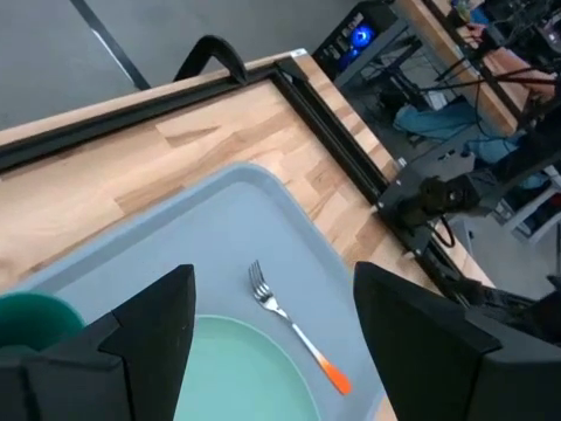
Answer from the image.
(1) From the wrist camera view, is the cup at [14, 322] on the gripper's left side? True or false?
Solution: true
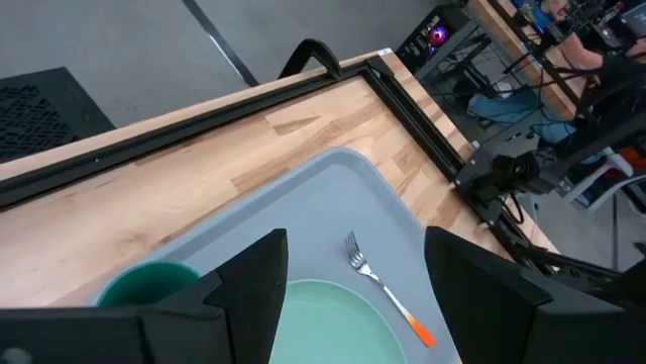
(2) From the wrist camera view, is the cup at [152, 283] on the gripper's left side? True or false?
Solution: true
